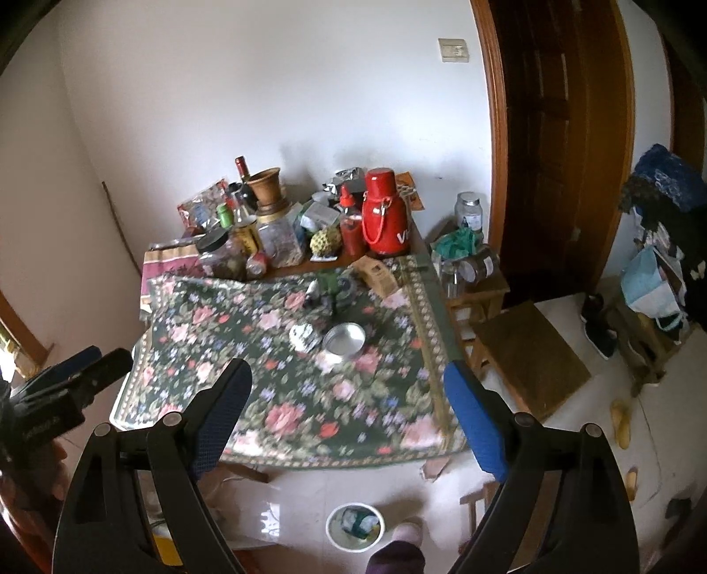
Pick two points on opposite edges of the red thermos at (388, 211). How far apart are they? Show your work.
Physical size ≈ 10.0 cm
Endpoints: (361, 214), (406, 210)
Size in the image = √((406 - 361)² + (214 - 210)²) = 45 px
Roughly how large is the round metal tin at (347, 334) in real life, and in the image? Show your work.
Physical size ≈ 6.6 cm
Endpoints: (336, 356), (354, 322)
Size in the image = √((354 - 336)² + (356 - 322)²) = 38 px
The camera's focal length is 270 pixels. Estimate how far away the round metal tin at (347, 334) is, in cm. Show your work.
Distance = focal length × physical size / size in the image = 270 × 6.6 / 38 = 46.9 cm
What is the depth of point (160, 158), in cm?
74.8
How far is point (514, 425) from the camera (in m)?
0.07
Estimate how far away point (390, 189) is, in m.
0.53
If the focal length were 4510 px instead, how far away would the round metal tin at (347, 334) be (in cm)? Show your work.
Distance = focal length × physical size / size in the image = 4510 × 6.6 / 38 = 783.3 cm
